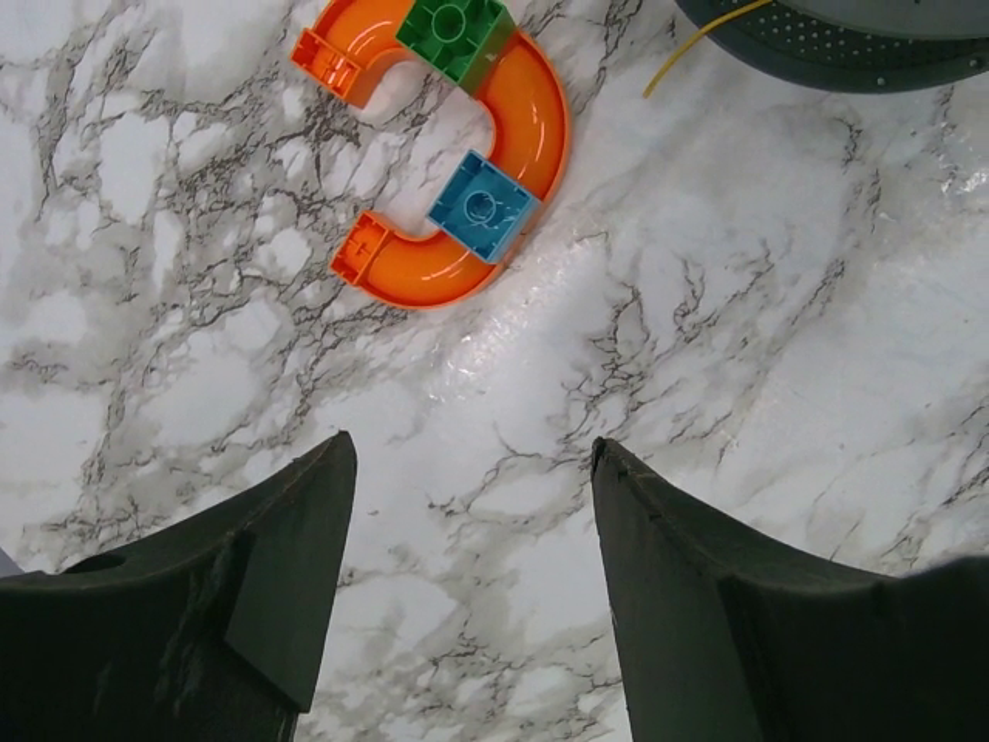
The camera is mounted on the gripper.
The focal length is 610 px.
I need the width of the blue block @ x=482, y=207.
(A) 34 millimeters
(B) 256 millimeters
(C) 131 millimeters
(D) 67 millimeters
(A)
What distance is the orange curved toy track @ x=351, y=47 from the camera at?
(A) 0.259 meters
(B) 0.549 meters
(A)
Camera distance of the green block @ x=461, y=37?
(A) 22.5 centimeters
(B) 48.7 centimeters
(A)
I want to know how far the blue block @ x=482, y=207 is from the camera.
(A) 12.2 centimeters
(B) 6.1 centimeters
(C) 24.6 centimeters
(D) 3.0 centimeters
(C)
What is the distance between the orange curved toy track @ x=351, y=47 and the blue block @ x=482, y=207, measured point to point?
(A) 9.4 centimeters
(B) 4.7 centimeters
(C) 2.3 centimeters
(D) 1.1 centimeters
(A)
